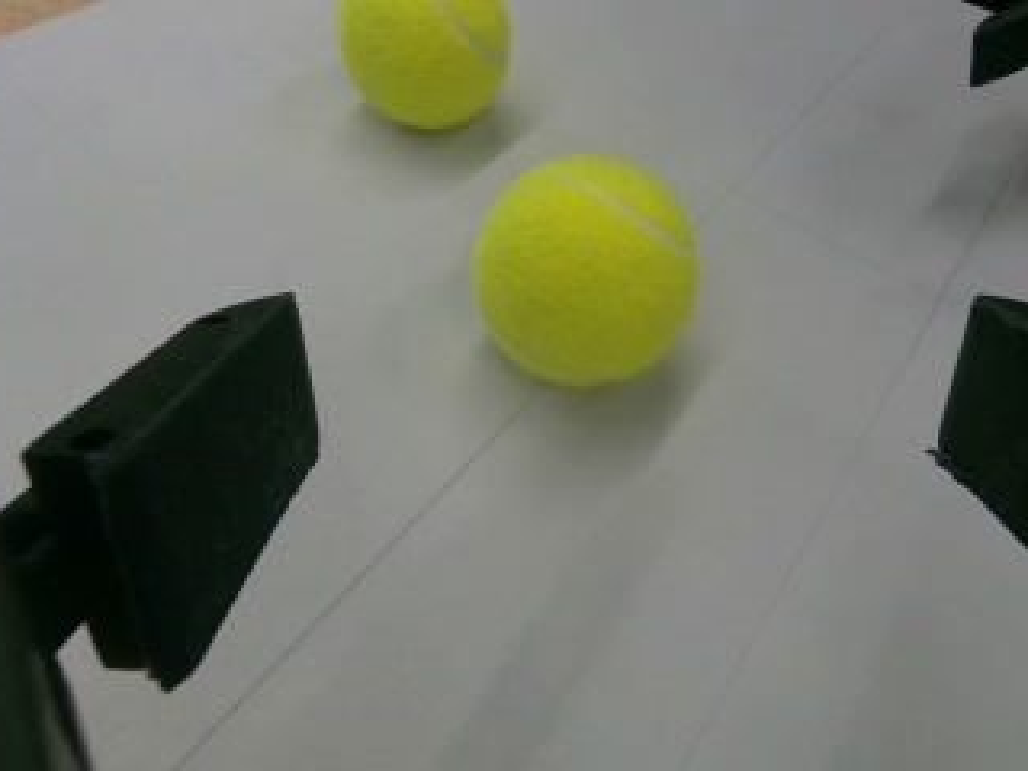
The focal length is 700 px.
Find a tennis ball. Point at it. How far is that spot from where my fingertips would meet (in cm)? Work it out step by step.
Where the fingertips would meet: pixel (614, 355), depth ~ 10.8 cm
Tennis ball: pixel (583, 265), depth ~ 17.7 cm
Ahead = object depth - fingertip depth = 17.7 - 10.8 = 6.9 cm
Right of the fingertips ~ -0.5 cm
Down from the fingertips ~ -2.6 cm
Straight-line distance = sqrt(ahead**2 + right**2 + down**2) = sqrt(6.9**2 + (-0.5)**2 + (-2.6)**2) = 7.4 cm
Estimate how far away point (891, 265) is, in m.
0.273
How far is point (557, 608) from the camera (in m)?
0.180
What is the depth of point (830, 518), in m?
0.204
